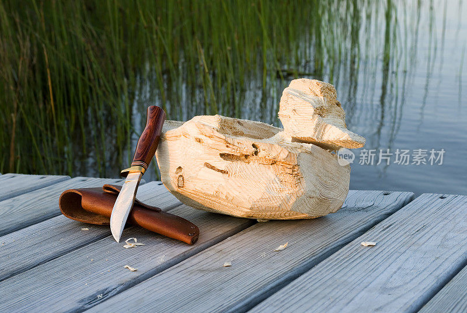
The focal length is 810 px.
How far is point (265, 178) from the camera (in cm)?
109.8
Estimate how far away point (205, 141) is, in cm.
111.1
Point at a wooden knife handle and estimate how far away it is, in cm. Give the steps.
Pixel: (147, 140)
Edge pixels: (125, 176), (160, 108)
Size in pixels = √((160 - 125)² + (176 - 108)²) = 76 px
Real size ≈ 10.6 cm
Distance from the camera = focal length · real size / size in pixels = 810 · 10.6 / 76 = 113.0 cm
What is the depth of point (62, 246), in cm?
110.8
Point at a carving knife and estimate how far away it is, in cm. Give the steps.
Pixel: (137, 170)
Edge pixels: (114, 237), (159, 108)
Size in pixels = √((159 - 114)² + (237 - 108)²) = 137 px
Real size ≈ 19.0 cm
Distance from the camera = focal length · real size / size in pixels = 810 · 19.0 / 137 = 112.3 cm
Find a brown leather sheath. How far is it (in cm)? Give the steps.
Pixel: (138, 216)
Edge pixels: (61, 196), (198, 231)
Size in pixels = √((198 - 61)² + (231 - 196)²) = 141 px
Real size ≈ 20.1 cm
Distance from the camera = focal length · real size / size in pixels = 810 · 20.1 / 141 = 115.5 cm
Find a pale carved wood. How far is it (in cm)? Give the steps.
Pixel: (262, 158)
Edge pixels: (161, 172), (362, 144)
Size in pixels = √((362 - 161)² + (172 - 144)²) = 203 px
Real size ≈ 28.1 cm
Distance from the camera = focal length · real size / size in pixels = 810 · 28.1 / 203 = 112.1 cm
